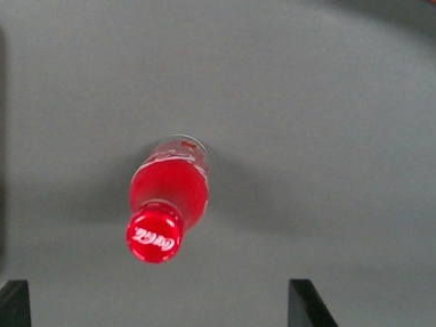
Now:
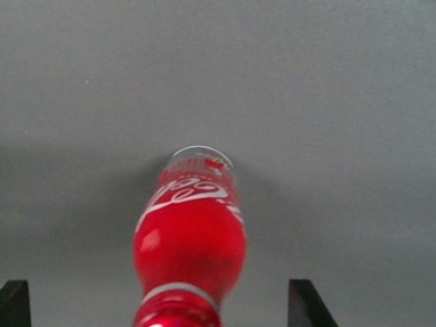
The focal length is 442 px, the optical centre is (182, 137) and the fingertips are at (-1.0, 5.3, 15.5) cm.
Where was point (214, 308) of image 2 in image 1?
[181, 217]
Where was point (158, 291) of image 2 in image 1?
[145, 203]
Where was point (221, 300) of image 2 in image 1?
[187, 220]
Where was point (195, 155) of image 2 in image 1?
[175, 139]
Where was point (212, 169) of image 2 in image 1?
[187, 147]
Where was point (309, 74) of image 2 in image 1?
[262, 78]
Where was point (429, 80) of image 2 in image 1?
[353, 82]
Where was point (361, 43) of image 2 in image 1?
[299, 55]
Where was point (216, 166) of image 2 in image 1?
[190, 146]
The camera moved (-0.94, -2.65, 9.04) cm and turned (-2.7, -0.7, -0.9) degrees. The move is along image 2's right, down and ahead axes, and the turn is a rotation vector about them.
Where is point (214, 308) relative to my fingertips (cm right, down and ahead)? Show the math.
In image 1: (181, 217)
Lens distortion: small
With the camera's turn undone = (181, 217) rotated by (2.7, 0.7, 0.9) degrees = (185, 196)
Disparity in y = 196 − 308 = -112 px
Pixels from centre = 196 − 137 = 59 px
Depth = (focal length × move down − pixels from centre × move ahead) ÷ disparity = (442 × (-2.65) − 59 × 9.04) ÷ (-112) = (-1171.3 − 533.36) ÷ (-112) = -1704.66 ÷ (-112) = 15.2 cm
Right of the camera = (x − centre x) × depth ÷ focal length = (214 − 182) × 15.2 ÷ 442 = 1.1 cm
Down from the camera = (y − centre y) × depth ÷ focal length = (308 − 137) × 15.2 ÷ 442 = 5.9 cm
Offset = (right, down, depth) − fingertips = (1.1, 5.9, 15.2) − (-1.0, 5.3, 15.5) = (2.1, 0.6, -0.3) cm
Between the fingers? maybe
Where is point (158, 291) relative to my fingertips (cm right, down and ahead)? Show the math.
In image 1: (145, 203)
Lens distortion: small
With the camera's turn undone = (145, 203) rotated by (2.7, 0.7, 0.9) degrees = (150, 181)
Disparity in y = 181 − 291 = -110 px
Pixels from centre = 181 − 137 = 44 px
Depth = (focal length × move down − pixels from centre × move ahead) ÷ disparity = (442 × (-2.65) − 44 × 9.04) ÷ (-110) = (-1171.3 − 397.76) ÷ (-110) = -1569.06 ÷ (-110) = 14.3 cm
Right of the camera = (x − centre x) × depth ÷ focal length = (158 − 182) × 14.3 ÷ 442 = -0.8 cm
Down from the camera = (y − centre y) × depth ÷ focal length = (291 − 137) × 14.3 ÷ 442 = 5.0 cm
Offset = (right, down, depth) − fingertips = (-0.8, 5.0, 14.3) − (-1.0, 5.3, 15.5) = (0.2, -0.3, -1.2) cm
Between the fingers? yes
